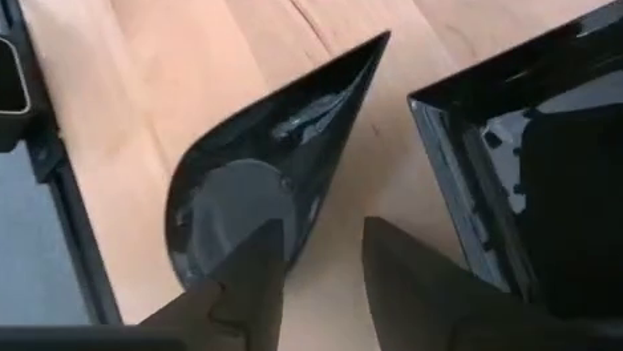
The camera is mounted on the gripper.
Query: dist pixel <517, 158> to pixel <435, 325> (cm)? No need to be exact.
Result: 4 centimeters
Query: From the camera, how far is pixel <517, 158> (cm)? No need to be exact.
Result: 9 centimeters
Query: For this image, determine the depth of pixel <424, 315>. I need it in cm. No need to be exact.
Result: 7 centimeters
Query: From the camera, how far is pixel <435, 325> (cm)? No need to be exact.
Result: 7 centimeters
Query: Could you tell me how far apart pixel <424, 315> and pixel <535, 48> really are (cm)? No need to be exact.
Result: 5 centimeters
